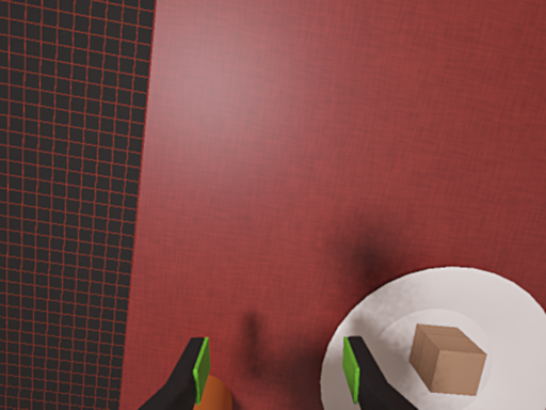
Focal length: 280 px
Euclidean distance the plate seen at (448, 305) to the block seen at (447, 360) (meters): 0.039
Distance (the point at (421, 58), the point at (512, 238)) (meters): 0.139
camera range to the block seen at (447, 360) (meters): 0.176
